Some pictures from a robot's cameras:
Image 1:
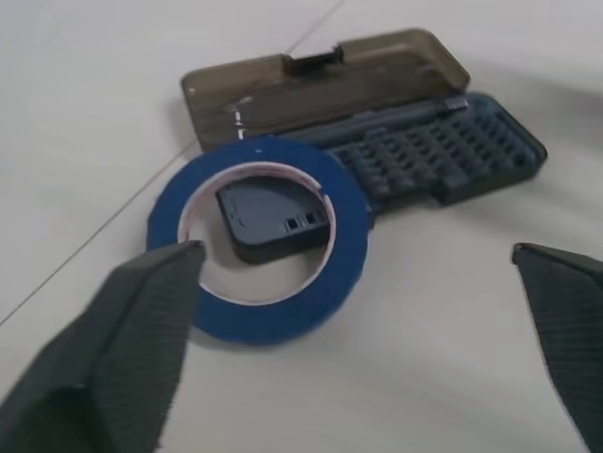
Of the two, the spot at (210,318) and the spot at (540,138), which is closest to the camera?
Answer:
Of the spot at (540,138) and the spot at (210,318), the one nearer the lens is the spot at (210,318).
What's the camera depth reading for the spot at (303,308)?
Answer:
From the lens, the spot at (303,308) is about 20.7 centimetres away.
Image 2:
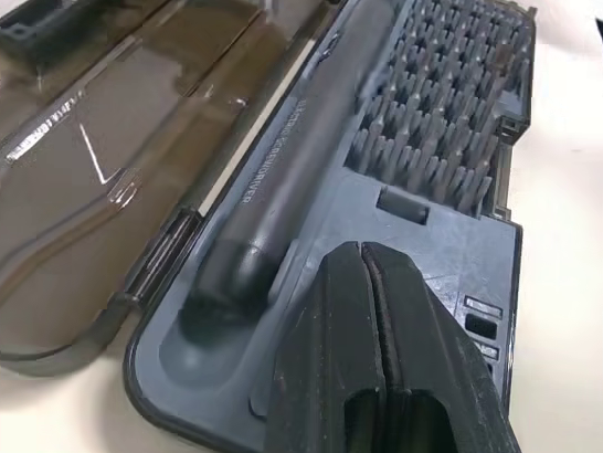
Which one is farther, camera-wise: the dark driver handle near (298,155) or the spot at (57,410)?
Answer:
Between the dark driver handle near (298,155) and the spot at (57,410), the object deeper in the scene is the dark driver handle near (298,155).
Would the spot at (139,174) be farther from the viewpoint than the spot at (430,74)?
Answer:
No
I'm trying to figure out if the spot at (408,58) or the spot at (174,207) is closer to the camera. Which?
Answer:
Comparing how far the spot at (408,58) and the spot at (174,207) are from the camera, the nearer is the spot at (174,207).
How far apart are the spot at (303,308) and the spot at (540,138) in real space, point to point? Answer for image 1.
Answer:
distance from the spot at (303,308) to the spot at (540,138) is roughly 20.9 centimetres
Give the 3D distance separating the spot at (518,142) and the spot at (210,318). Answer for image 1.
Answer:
The straight-line distance between the spot at (518,142) and the spot at (210,318) is 21.2 centimetres.
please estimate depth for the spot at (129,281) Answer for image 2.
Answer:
The camera depth at the spot at (129,281) is 10.1 centimetres.
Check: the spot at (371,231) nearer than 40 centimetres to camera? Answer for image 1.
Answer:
Yes
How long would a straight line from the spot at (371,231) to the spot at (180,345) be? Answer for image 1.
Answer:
The Euclidean distance from the spot at (371,231) to the spot at (180,345) measures 17.4 centimetres.
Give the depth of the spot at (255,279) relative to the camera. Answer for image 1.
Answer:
The camera depth at the spot at (255,279) is 22.9 centimetres.
